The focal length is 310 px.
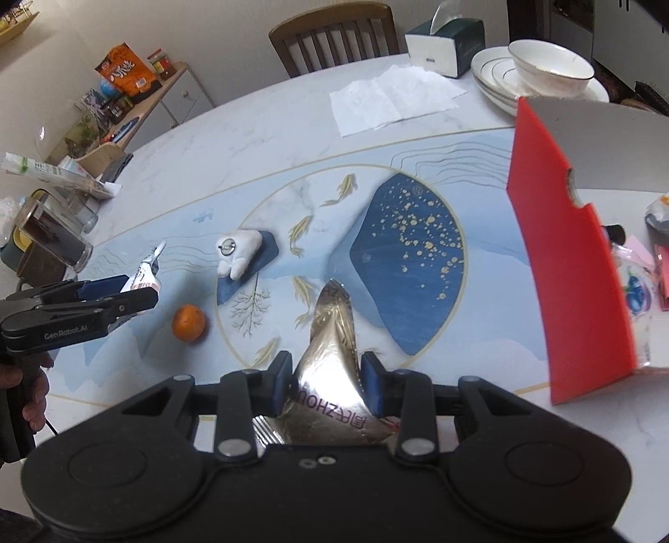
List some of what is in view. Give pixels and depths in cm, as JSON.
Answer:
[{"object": "crumpled gold foil snack bag", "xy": [334, 367], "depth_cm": 12.2}, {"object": "white plush toy", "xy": [238, 250], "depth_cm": 29.4}, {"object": "red box", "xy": [564, 267], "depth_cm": 15.4}, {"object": "orange", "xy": [189, 322], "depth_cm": 26.9}]

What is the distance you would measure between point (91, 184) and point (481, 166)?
0.707 meters

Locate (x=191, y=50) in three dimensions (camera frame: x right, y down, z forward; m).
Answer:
(-0.527, -0.911, 0.863)

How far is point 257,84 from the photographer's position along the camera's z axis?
104.7 cm

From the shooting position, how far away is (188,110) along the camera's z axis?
3.049 ft

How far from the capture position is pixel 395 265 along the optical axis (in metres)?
0.260

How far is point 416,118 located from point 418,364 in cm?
30.3

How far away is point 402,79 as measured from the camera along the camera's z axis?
0.388 metres

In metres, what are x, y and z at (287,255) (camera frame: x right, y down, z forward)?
(-0.039, -0.029, 0.300)

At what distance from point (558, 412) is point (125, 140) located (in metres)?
0.984

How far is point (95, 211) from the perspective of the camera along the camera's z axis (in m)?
0.532

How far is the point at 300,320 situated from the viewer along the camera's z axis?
263mm

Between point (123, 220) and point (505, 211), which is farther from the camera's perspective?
point (123, 220)

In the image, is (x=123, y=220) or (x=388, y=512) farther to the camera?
(x=123, y=220)

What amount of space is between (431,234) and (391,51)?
3.178ft

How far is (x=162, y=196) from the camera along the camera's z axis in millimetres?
448

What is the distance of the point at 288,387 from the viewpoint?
120 mm

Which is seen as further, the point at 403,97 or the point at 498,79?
the point at 403,97
